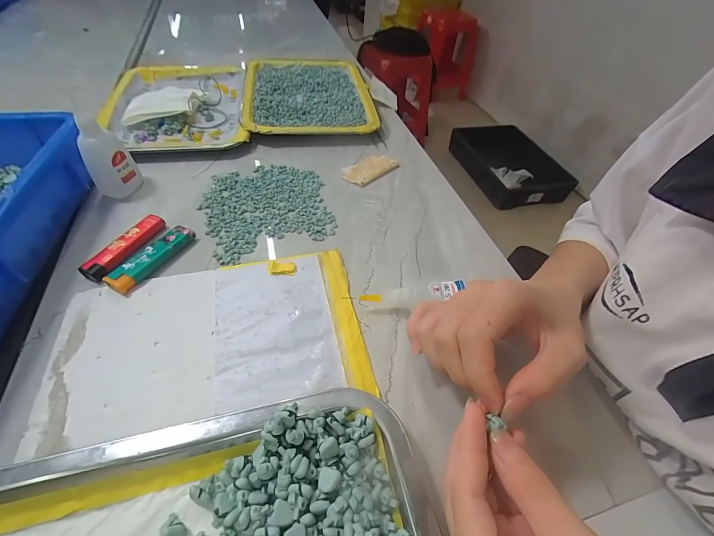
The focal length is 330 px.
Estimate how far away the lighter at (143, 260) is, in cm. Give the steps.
Edge pixels: (111, 288), (191, 229)
Actual size ≈ 8.8 cm
Size in pixels = √((191 - 111)² + (288 - 229)²) = 99 px
Distance from the camera = focal length · actual size / size in pixels = 330 · 8.8 / 99 = 29.3 cm
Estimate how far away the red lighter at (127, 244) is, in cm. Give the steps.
Edge pixels: (85, 277), (159, 217)
Actual size ≈ 8.6 cm
Size in pixels = √((159 - 85)² + (277 - 217)²) = 95 px
Distance from the camera = focal length · actual size / size in pixels = 330 · 8.6 / 95 = 29.9 cm
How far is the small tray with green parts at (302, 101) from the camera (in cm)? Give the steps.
Edge pixels: (241, 107), (375, 107)
Actual size ≈ 20.8 cm
Size in pixels = 375 - 241 = 134 px
Distance from the camera = focal length · actual size / size in pixels = 330 · 20.8 / 134 = 51.2 cm
